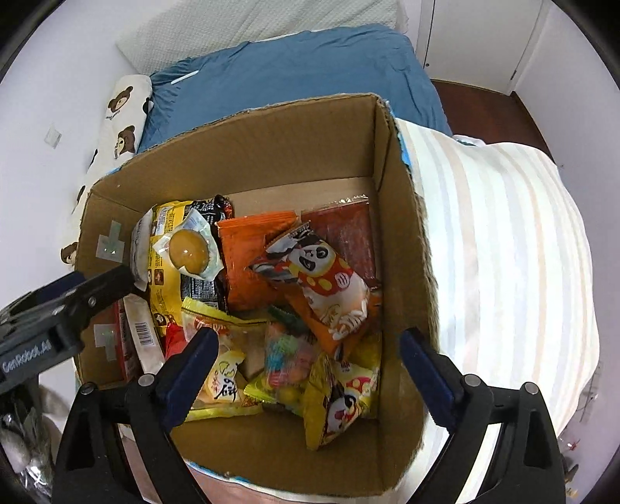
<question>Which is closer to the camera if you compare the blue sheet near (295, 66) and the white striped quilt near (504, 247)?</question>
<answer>The white striped quilt is nearer the lens.</answer>
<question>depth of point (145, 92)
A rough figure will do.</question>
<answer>Looks like 30 in.</answer>
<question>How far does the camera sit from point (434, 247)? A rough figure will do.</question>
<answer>I'd say 7 in.</answer>
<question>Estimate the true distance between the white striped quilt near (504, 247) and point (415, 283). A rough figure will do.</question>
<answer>~5 in</answer>
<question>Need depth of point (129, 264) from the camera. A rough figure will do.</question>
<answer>About 10 in from the camera.</answer>
